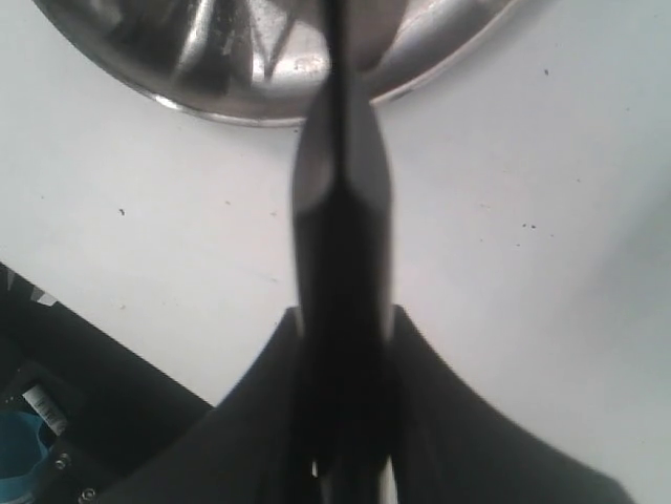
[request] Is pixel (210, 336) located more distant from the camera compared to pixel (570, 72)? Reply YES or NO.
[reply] YES
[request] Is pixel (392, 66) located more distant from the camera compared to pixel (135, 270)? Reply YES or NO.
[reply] NO
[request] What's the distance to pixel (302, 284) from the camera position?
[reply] roughly 25.2 cm
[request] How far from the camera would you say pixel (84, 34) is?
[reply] roughly 24.1 cm
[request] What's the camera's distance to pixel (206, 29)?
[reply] roughly 22.8 cm
